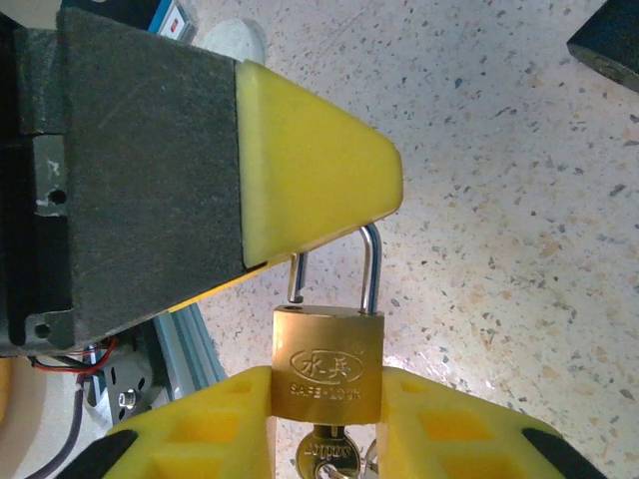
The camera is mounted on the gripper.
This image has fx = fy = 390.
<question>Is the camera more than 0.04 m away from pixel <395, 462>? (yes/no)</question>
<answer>yes</answer>
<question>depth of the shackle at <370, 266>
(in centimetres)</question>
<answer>It's 9.3 cm away.</answer>
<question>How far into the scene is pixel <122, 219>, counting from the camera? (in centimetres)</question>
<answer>Approximately 6.5 cm.</answer>
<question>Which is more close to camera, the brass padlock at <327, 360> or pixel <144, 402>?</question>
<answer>the brass padlock at <327, 360></answer>
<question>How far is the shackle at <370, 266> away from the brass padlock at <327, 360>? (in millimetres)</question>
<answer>That's roughly 24 mm.</answer>
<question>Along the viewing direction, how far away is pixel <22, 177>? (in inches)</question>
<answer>The camera is 2.9 in from pixel <22, 177>.</answer>
